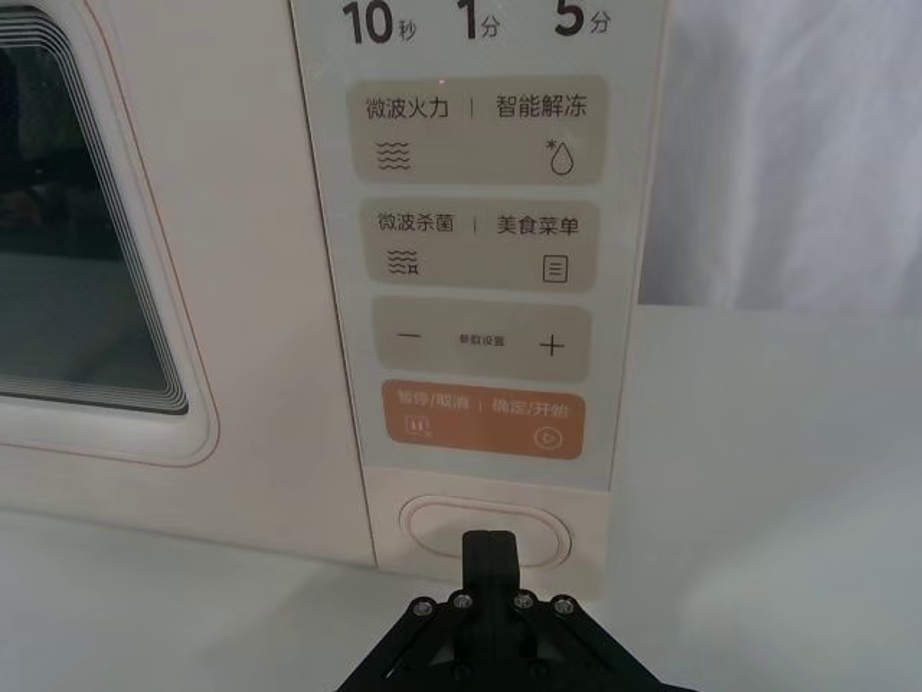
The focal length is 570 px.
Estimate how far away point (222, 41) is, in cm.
12.8
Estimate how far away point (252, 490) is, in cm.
20.4
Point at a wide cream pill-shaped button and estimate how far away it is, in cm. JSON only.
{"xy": [434, 526], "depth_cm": 19.2}
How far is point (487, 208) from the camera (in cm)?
13.4
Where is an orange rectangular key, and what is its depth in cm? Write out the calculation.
Position in the image: (483, 418)
Edges: (384, 412), (584, 427)
Span in pixels = √((584 − 384)² + (427 − 412)²) = 201 px
Real span ≈ 5.9 cm
Depth = focal length × real span ÷ span in pixels = 570 × 5.9 ÷ 201 = 16.7 cm
